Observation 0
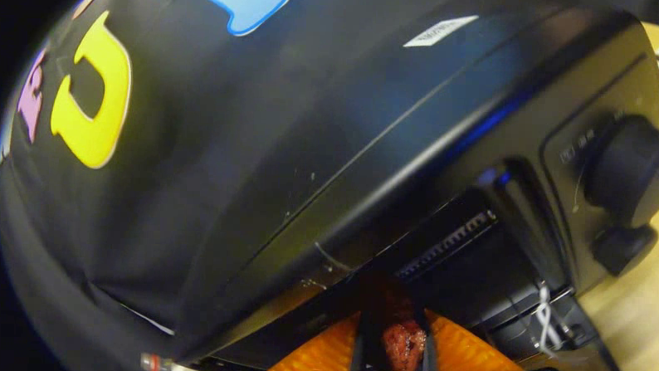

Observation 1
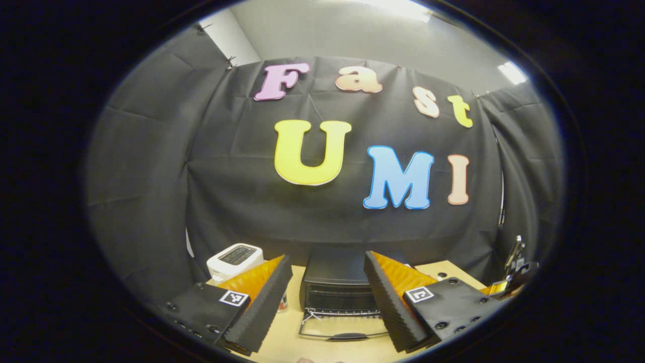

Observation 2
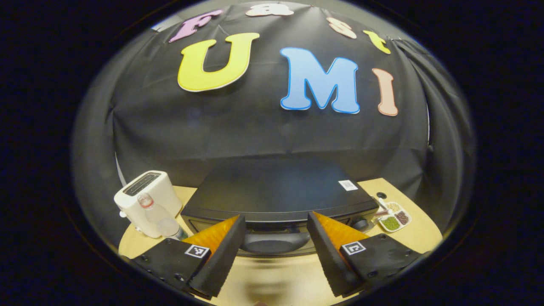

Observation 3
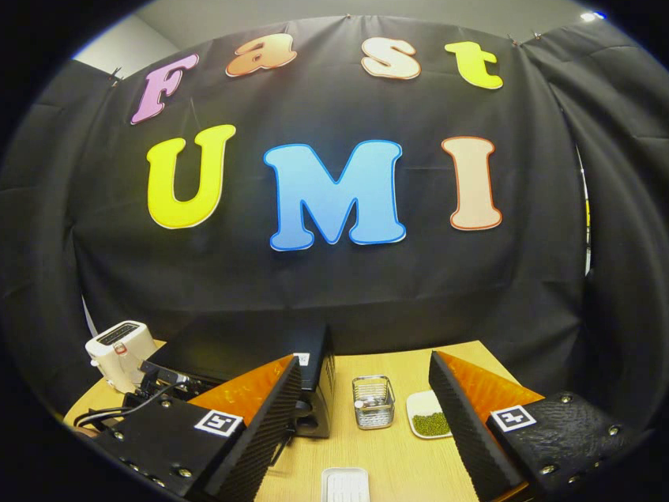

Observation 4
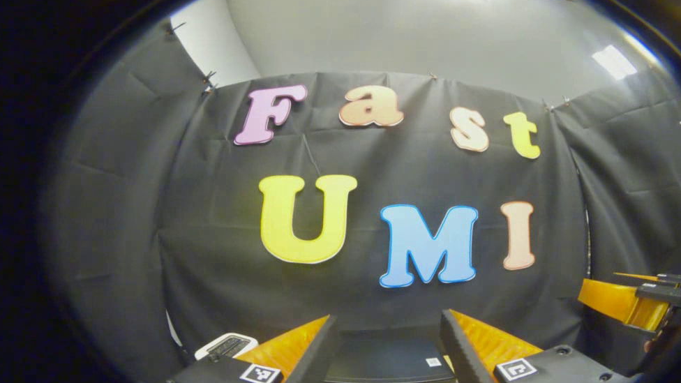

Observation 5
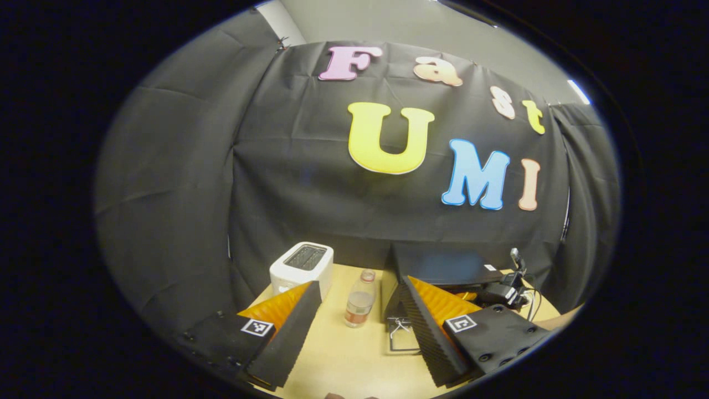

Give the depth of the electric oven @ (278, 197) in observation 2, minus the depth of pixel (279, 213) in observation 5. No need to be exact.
-49 cm
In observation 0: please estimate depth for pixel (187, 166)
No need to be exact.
40 cm
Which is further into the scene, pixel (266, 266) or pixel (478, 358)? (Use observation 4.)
pixel (266, 266)
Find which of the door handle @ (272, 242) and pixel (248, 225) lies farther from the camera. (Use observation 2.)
pixel (248, 225)
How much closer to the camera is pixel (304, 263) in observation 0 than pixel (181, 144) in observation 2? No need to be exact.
39 cm
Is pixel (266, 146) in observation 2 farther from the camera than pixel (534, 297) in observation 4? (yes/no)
no
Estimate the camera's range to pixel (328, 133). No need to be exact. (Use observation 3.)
58 cm
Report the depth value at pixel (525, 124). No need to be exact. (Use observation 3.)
51 cm
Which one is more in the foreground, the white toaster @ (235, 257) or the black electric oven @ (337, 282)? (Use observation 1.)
the black electric oven
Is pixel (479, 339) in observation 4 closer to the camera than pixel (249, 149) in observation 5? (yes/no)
yes
